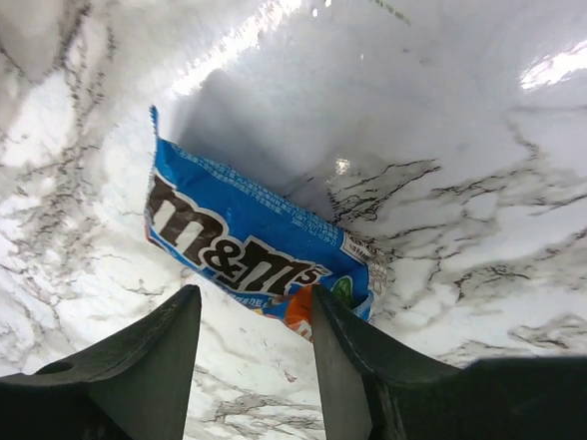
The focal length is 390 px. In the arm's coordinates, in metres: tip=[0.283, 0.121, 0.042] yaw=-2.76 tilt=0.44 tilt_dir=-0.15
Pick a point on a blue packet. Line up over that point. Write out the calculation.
Blue packet: pixel (258, 244)
Where the gripper would land: (256, 290)
Offset right in the picture ≈ 0.001 m
Offset up in the picture ≈ 0.022 m
Picture right, in the arm's axes = (cos(yaw), sin(yaw)) = (cos(-2.76), sin(-2.76)) = (-0.928, -0.372)
Picture up, in the arm's axes = (-sin(yaw), cos(yaw)) = (0.372, -0.928)
Move = offset right · picture right + offset up · picture up = 0.001 · (-0.928, -0.372) + 0.022 · (0.372, -0.928) = (0.007, -0.021) m
New position = tip + move = (0.283, 0.121) + (0.007, -0.021) = (0.290, 0.100) m
Distance to move = √(0.007² + (-0.021)²) = 0.022 m
Already lined up (within 0.02 m)? 0.022 ≥ 0.02, so no
